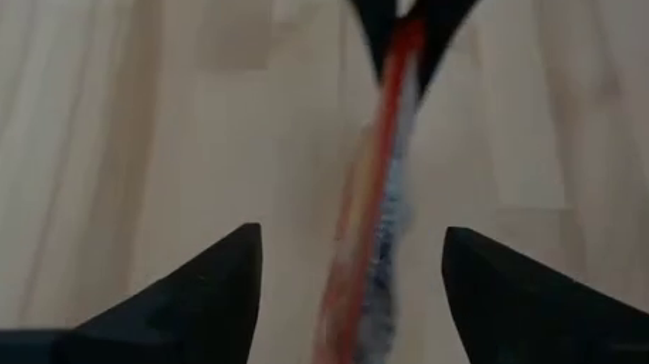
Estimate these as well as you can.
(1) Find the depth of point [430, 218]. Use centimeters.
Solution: Roughly 26.3 centimetres.
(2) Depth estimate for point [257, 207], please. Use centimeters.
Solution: Roughly 26.0 centimetres.
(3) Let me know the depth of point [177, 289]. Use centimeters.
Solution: Roughly 7.1 centimetres.
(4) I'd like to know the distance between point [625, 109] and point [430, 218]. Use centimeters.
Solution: Roughly 15.2 centimetres.
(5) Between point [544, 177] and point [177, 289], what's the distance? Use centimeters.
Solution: Roughly 25.6 centimetres.
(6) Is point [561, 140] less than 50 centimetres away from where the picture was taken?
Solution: Yes.
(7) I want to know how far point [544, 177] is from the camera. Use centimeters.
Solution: Roughly 27.4 centimetres.
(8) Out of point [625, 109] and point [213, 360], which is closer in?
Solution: Point [213, 360].
